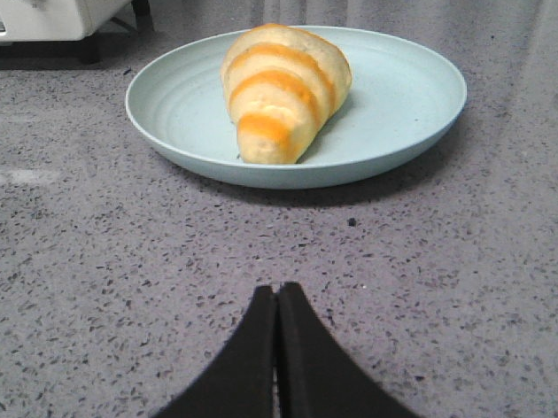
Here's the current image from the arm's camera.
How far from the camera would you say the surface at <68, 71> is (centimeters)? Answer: About 36.0 cm
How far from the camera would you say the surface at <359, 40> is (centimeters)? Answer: About 32.6 cm
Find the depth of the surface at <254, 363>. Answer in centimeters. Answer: About 7.7 cm
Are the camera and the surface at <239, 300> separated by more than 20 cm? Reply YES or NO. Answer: NO
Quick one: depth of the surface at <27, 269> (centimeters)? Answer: About 18.8 cm
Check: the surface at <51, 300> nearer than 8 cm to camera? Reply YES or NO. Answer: NO
